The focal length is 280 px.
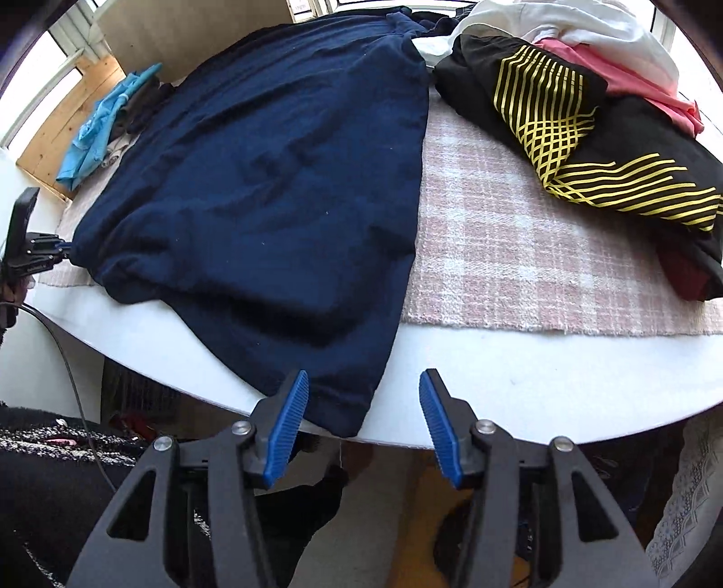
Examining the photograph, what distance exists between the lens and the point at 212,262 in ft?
0.540

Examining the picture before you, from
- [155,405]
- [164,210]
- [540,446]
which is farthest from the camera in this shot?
[155,405]

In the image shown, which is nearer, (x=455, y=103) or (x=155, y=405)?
(x=455, y=103)

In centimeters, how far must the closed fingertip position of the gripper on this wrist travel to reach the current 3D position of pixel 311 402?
3.1

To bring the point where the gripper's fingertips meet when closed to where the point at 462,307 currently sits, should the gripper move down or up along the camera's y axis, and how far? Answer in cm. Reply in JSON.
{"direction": "up", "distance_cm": 3.3}

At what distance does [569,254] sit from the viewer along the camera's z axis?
0.141 m

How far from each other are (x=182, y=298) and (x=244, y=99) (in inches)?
9.46

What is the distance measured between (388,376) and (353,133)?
0.178 meters

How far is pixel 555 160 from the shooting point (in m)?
0.135

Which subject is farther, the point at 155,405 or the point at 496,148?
the point at 155,405

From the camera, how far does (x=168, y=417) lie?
90.5 centimetres

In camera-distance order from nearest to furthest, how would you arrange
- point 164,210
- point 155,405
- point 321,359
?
point 321,359
point 164,210
point 155,405

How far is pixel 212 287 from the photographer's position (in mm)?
160

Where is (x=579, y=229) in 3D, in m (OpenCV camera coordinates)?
(0.149, -0.049, 0.143)

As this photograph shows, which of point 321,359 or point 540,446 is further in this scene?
point 321,359

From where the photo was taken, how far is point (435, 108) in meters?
0.200

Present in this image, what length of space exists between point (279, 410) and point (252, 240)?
12.2 cm

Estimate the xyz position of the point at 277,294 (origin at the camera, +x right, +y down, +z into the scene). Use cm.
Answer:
(-4.7, -0.4, 14.8)

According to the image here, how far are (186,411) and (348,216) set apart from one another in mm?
1267

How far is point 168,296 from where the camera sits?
178mm

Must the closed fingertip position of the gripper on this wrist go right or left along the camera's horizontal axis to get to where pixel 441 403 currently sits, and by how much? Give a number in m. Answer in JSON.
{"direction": "right", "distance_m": 0.027}

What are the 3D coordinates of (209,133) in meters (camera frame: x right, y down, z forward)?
(-0.173, -0.190, 0.239)

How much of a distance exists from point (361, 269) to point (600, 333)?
6.20 inches

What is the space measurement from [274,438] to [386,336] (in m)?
0.081

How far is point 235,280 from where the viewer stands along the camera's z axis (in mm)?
157

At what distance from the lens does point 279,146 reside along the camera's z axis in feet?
0.660

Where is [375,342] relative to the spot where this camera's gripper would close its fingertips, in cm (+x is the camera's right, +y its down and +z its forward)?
(0.6, -1.6, 1.1)
